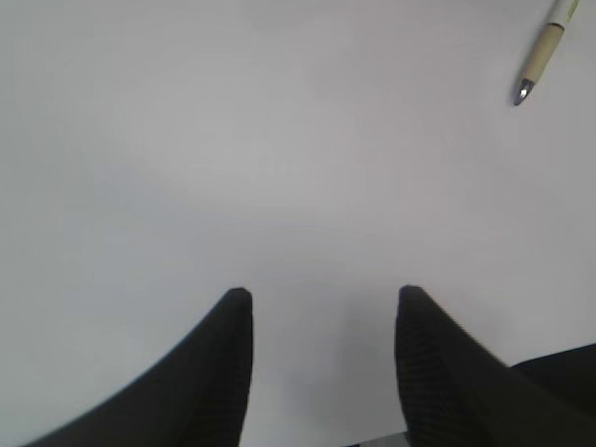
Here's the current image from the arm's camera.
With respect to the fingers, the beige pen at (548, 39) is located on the right.
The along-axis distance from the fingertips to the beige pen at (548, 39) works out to 21.4 centimeters.
